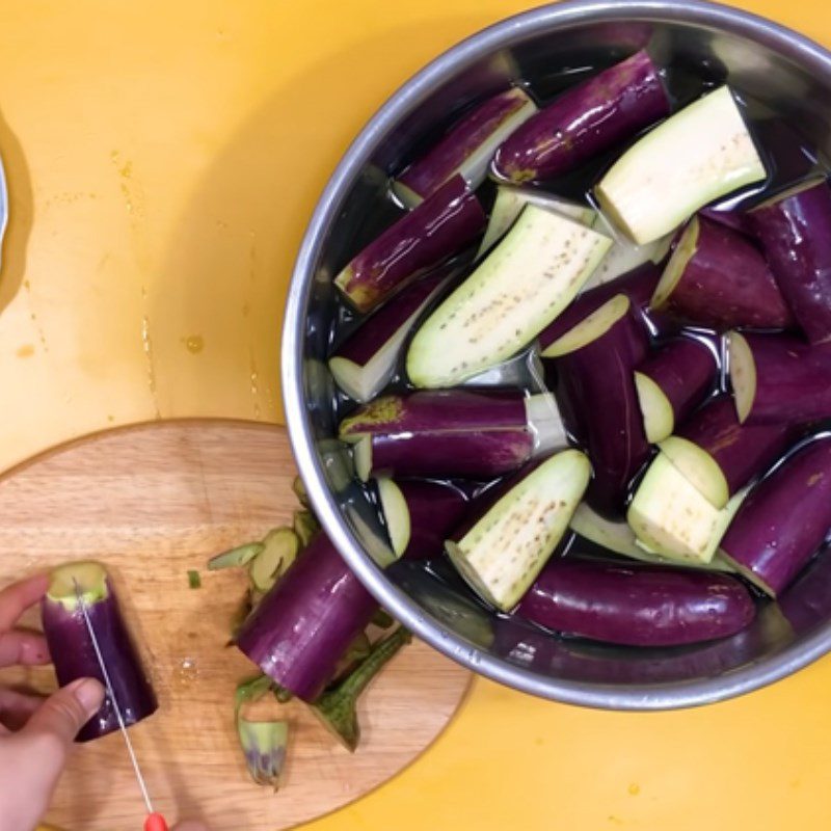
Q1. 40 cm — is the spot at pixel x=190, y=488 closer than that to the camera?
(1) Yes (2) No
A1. 2

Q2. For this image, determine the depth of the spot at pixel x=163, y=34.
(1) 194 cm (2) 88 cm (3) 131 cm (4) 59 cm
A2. 2

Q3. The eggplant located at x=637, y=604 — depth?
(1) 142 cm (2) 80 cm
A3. 2

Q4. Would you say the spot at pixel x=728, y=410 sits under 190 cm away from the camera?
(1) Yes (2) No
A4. 1

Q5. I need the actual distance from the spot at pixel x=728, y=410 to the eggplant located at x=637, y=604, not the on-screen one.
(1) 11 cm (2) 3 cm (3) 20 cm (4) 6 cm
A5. 1

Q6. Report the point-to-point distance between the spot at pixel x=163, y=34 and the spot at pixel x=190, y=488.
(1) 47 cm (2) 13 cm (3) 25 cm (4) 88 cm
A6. 3

